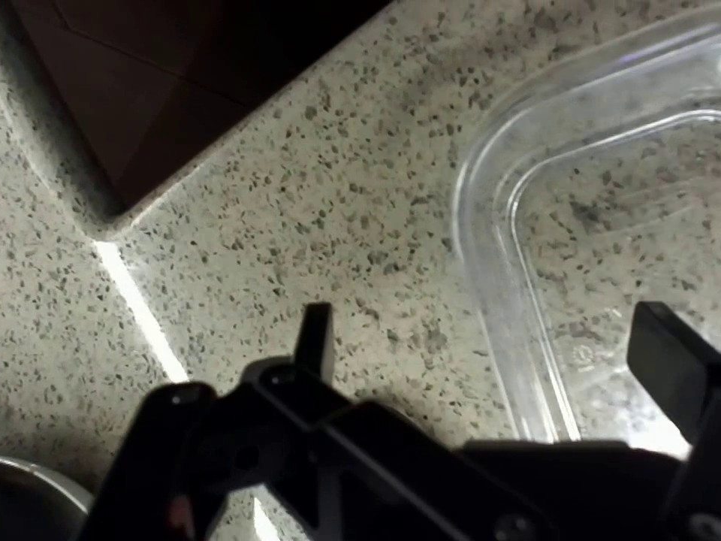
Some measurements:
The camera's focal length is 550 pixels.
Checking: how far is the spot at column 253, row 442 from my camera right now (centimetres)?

11.4

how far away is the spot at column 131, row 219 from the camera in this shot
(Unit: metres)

0.284

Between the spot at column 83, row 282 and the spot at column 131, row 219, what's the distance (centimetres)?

4.4

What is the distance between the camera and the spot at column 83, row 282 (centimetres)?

29.4

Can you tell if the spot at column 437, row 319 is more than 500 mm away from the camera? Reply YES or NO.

NO.

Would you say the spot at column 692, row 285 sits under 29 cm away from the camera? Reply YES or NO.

YES.

